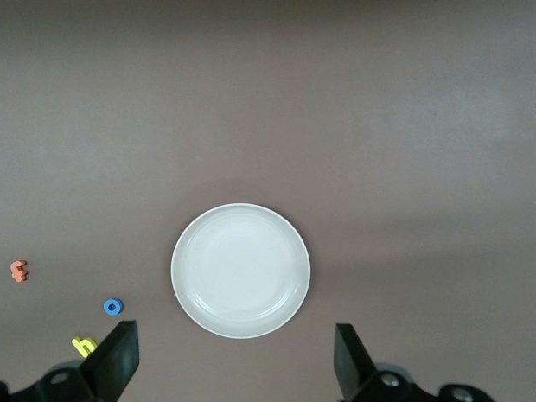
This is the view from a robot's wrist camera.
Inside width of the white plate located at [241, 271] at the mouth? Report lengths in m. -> 0.19 metres.
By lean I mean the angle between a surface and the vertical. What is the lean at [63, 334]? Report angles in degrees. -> 90 deg.
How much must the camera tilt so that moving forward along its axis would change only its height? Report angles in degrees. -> 5 deg.
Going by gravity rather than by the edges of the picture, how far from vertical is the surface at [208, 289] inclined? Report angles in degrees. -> 88 deg.
